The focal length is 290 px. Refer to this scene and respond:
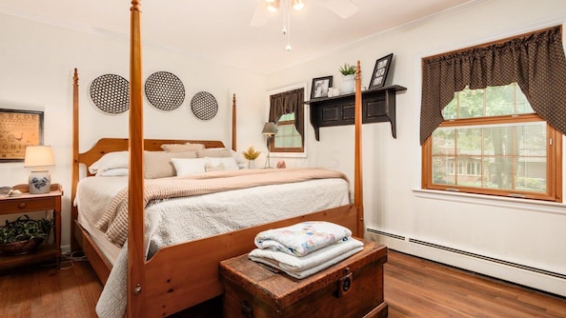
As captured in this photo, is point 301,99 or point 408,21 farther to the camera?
point 301,99

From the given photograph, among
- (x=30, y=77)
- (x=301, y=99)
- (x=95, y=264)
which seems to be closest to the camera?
(x=95, y=264)

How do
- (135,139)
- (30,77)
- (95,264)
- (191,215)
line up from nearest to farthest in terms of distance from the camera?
(135,139) → (191,215) → (95,264) → (30,77)

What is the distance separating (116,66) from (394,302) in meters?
3.62

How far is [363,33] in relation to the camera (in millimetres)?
3388

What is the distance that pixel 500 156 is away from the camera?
2.56 m

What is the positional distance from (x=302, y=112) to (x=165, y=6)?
2189 mm

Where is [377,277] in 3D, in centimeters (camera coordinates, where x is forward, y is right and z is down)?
(188, 60, 75)

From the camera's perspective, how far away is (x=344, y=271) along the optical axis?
1621 millimetres

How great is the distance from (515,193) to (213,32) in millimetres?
3310

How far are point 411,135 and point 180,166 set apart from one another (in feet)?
7.85

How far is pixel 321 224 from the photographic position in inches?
75.7

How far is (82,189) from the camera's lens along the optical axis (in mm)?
2580

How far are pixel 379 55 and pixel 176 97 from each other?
255 cm

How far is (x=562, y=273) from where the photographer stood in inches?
87.1

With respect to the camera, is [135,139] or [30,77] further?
[30,77]

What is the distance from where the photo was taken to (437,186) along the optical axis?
2.94m

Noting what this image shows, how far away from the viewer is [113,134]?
3350mm

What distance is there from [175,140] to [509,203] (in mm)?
3592

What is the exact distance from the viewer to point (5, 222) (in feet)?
8.97

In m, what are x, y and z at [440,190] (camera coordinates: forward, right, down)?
(2.90, 1.54, 0.31)

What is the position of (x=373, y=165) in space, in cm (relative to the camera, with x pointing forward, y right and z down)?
(343, 106, 7)
